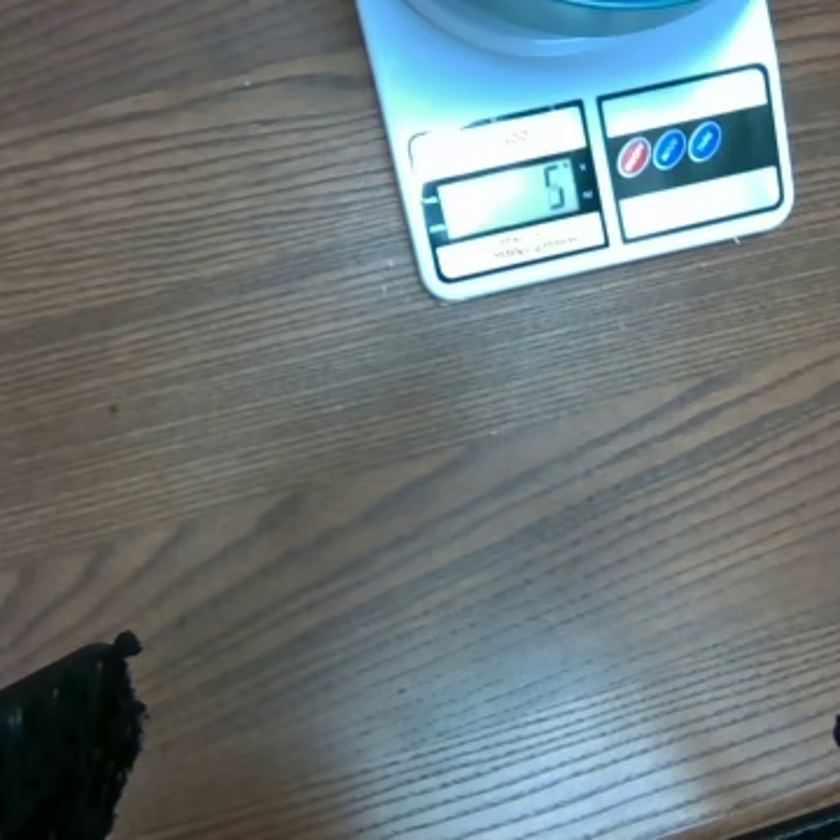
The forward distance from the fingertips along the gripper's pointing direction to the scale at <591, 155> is 0.23 metres.
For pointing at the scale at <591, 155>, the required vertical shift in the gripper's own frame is up.
